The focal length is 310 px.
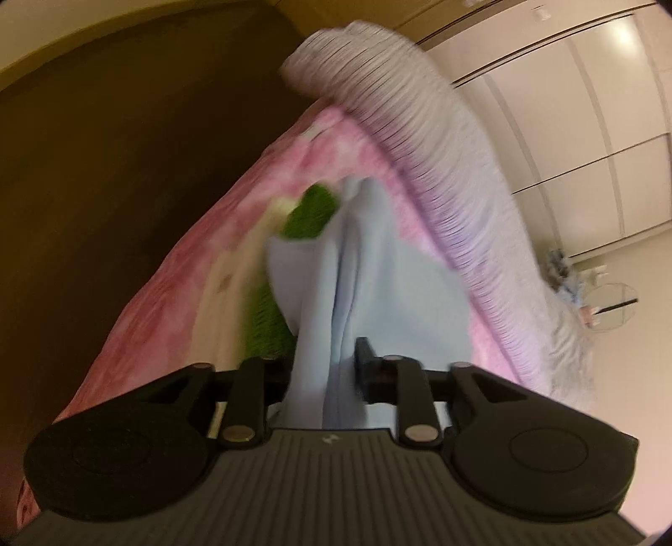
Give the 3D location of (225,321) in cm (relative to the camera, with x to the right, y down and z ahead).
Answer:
(-7.3, 3.7, 20.8)

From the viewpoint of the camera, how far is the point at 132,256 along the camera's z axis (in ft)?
2.390

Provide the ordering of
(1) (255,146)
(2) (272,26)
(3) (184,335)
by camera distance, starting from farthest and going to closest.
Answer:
(2) (272,26) > (1) (255,146) > (3) (184,335)

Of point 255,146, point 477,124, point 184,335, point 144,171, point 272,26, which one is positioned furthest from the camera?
point 272,26

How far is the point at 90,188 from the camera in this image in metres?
0.654

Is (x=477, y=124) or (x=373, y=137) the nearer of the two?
(x=373, y=137)

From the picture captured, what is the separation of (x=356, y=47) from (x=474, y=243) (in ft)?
1.475

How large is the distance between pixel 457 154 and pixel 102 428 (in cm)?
62.6

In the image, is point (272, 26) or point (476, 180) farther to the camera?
point (272, 26)

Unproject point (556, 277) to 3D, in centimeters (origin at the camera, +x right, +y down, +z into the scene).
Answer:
(167.9, 6.5, 187.0)

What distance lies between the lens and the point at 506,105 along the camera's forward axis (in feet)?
5.109

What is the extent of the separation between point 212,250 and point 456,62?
1943mm

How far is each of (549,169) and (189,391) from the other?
7.954ft

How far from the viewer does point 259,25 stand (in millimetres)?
1313

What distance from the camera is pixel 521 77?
54.32 inches

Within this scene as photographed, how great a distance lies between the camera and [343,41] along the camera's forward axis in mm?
428

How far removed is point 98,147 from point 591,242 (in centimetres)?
322.6

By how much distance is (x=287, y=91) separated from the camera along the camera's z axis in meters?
1.328

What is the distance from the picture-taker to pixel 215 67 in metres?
1.049

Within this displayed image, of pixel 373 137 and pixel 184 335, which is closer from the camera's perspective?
pixel 184 335

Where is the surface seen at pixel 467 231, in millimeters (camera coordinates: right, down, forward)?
(280, -76, 591)

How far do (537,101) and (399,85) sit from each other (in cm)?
172.2

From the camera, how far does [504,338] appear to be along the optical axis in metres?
0.773
